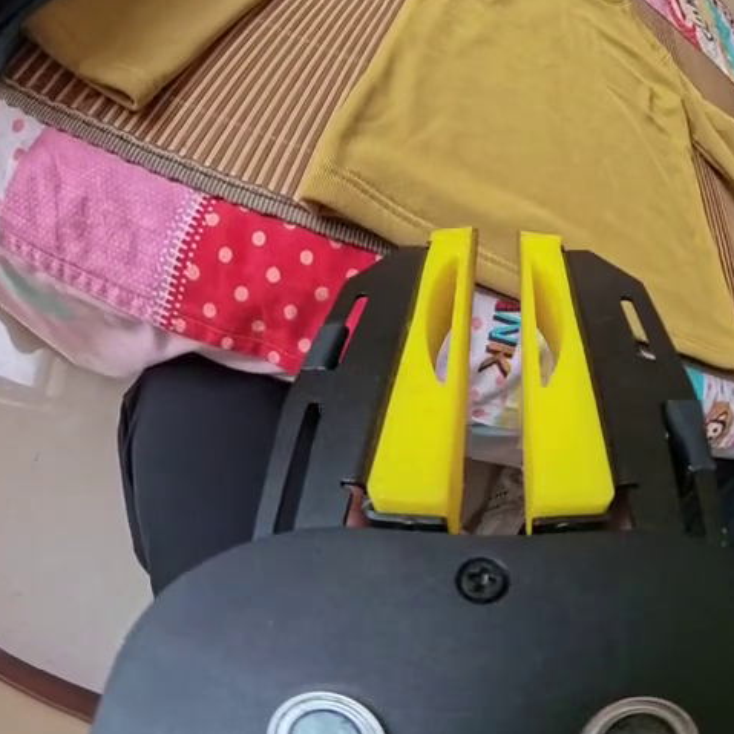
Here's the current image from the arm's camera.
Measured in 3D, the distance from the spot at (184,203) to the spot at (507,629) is 0.254 meters.
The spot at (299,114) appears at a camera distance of 0.261 meters.
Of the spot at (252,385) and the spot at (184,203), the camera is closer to the spot at (184,203).
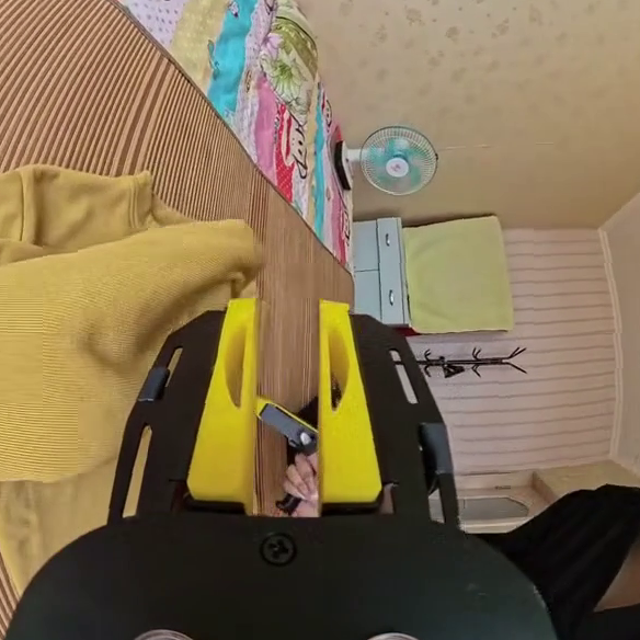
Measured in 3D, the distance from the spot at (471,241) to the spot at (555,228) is 1.194 meters.
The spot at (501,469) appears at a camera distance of 2.467 meters.
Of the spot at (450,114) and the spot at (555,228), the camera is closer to the spot at (450,114).
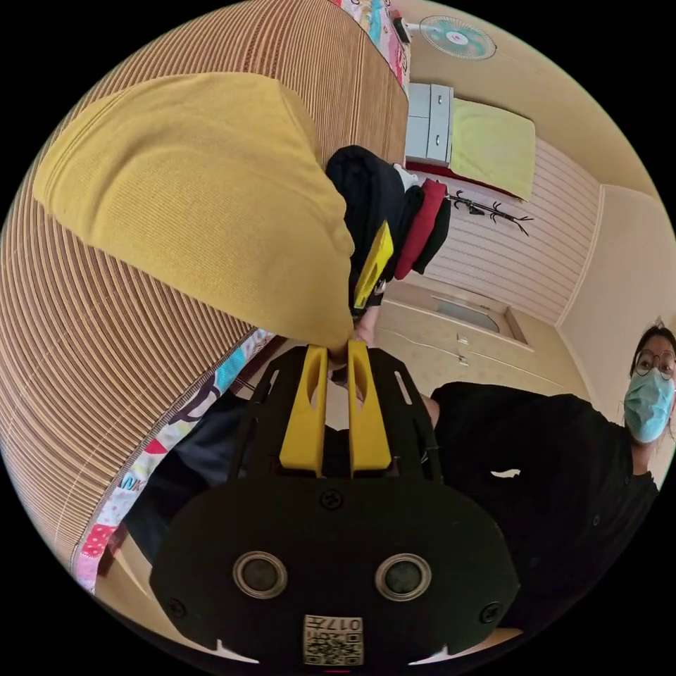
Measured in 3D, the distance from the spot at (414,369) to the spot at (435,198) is 1.039 meters.
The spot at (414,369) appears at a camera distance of 1.290 meters.
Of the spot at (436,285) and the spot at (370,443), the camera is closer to the spot at (370,443).
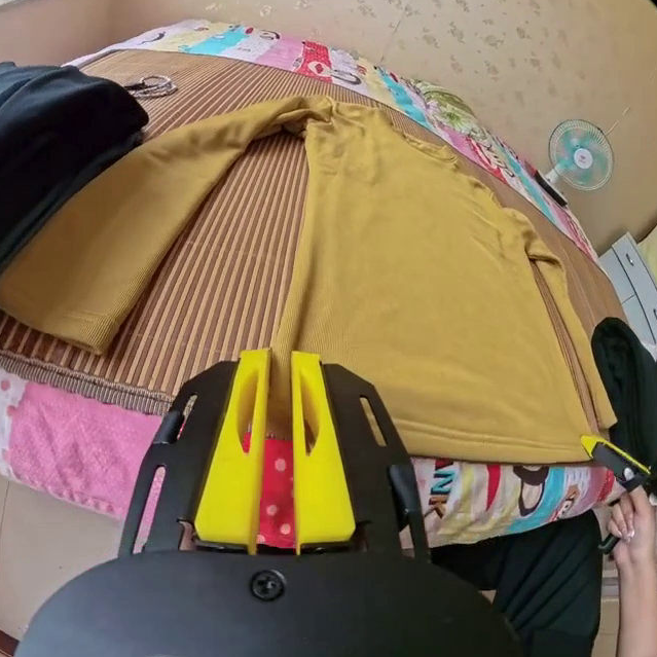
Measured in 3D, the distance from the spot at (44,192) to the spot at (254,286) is 0.216 meters.
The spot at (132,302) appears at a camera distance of 0.176 meters.
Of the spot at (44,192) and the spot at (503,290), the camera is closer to the spot at (44,192).
